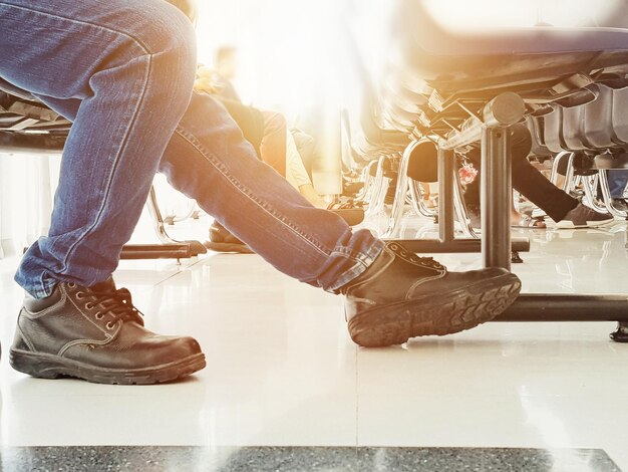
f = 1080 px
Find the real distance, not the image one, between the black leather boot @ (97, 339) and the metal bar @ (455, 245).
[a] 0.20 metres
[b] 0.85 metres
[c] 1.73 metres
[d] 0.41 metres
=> [c] 1.73 metres
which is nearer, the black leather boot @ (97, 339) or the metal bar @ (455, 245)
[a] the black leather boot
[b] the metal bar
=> [a] the black leather boot
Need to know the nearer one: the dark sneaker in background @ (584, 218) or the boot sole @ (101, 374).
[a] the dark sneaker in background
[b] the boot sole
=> [b] the boot sole
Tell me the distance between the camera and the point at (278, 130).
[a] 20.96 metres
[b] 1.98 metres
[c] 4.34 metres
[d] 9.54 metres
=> [c] 4.34 metres
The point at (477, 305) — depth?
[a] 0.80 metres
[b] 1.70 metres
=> [b] 1.70 metres
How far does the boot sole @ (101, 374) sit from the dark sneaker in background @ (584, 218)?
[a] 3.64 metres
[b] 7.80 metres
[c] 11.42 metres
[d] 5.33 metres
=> [a] 3.64 metres
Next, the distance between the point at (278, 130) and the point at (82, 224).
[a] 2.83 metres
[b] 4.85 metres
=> [a] 2.83 metres
